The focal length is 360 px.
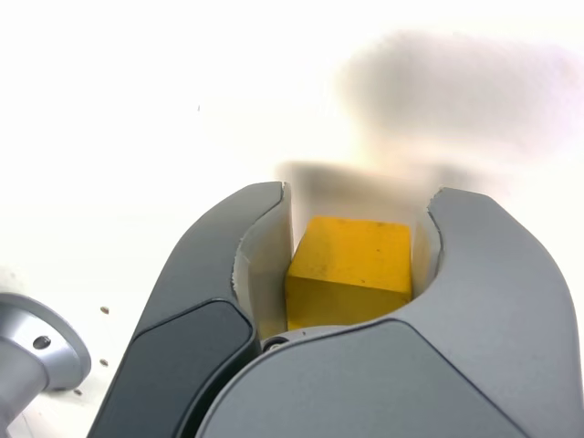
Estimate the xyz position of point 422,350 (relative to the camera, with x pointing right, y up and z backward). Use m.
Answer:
(0.021, -0.021, -0.057)

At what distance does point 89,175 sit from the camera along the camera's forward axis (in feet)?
0.68

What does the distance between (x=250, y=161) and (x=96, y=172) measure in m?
0.10

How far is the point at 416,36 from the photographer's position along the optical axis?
0.14m

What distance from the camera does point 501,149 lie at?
0.15 metres

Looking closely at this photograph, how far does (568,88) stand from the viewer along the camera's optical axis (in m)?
0.13

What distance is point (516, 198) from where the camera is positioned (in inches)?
6.14

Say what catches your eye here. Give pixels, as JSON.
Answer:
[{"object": "yellow cube", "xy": [350, 267]}]

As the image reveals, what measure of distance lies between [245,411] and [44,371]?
0.32m

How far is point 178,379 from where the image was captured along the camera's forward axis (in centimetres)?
6.1

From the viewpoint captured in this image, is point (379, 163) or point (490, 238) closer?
point (490, 238)

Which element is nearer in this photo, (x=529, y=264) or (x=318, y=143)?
(x=529, y=264)

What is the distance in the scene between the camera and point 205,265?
84mm

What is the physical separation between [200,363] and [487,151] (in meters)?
0.14

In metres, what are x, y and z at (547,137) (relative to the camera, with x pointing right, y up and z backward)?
(0.104, 0.033, -0.141)

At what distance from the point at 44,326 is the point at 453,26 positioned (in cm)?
33.0

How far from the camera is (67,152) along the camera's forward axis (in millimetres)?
203

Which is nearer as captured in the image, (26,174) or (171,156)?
(171,156)
